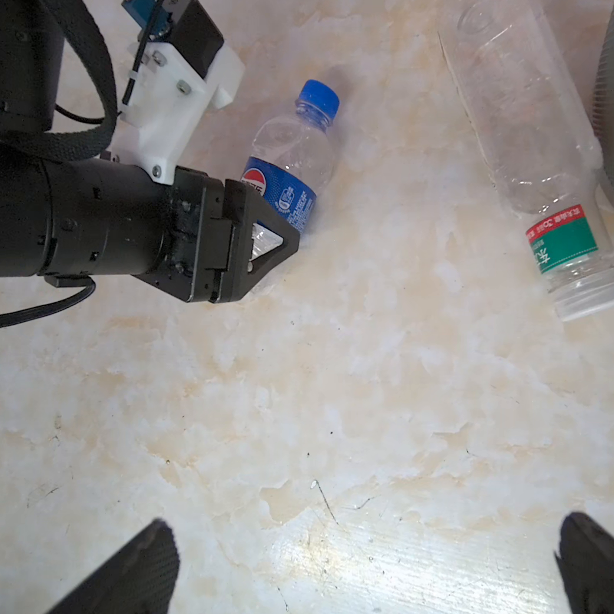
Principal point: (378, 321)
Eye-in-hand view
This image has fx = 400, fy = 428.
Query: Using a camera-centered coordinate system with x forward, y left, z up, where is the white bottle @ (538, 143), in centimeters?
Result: (22.8, -9.9, 9.0)
